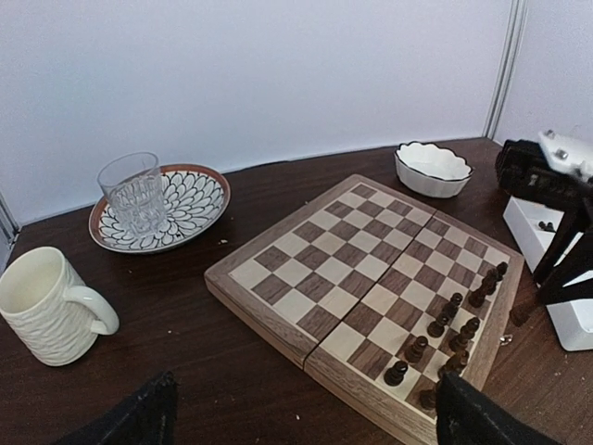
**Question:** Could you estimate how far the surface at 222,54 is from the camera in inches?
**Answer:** 16.9

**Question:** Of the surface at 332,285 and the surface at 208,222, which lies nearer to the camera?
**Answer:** surface at 332,285

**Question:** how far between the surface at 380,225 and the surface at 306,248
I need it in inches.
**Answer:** 4.1

